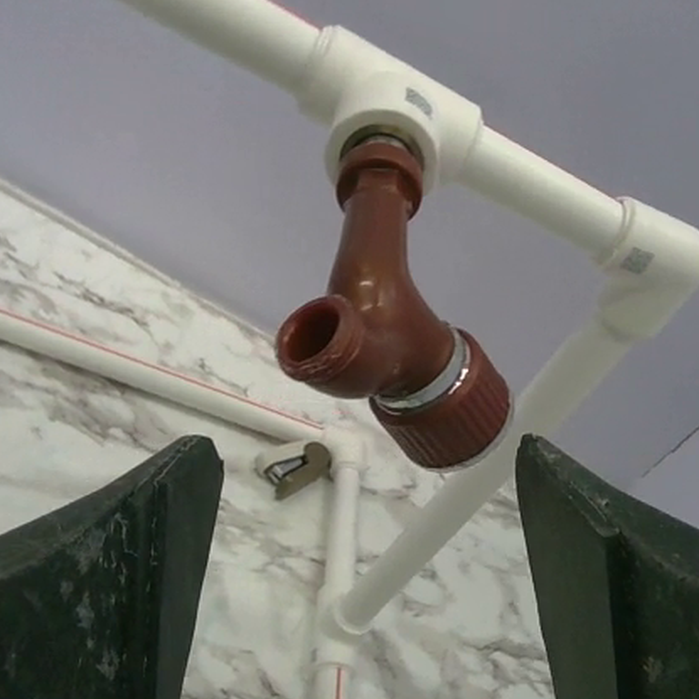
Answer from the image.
(1) can you tell me if the white T-fitting at column 391, row 100 is down or up from the curved dark reddish-brown plastic faucet at column 383, row 314 in the picture?
Solution: Up.
(2) Would a 21 cm forward shift leave the gripper's fingertips short of the white T-fitting at column 391, row 100? Answer yes or no.
Solution: No.
